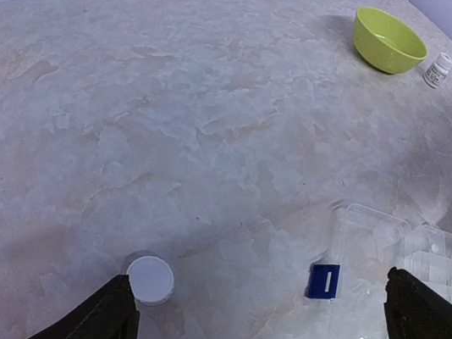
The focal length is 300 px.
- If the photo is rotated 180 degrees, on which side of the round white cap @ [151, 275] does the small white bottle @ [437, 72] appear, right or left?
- Left.
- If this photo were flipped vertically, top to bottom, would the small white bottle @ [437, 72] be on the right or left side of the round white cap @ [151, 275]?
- Right.
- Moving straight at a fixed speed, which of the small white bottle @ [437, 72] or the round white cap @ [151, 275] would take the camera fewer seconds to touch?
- The round white cap.
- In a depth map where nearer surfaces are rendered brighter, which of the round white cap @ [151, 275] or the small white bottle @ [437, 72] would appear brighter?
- The round white cap.
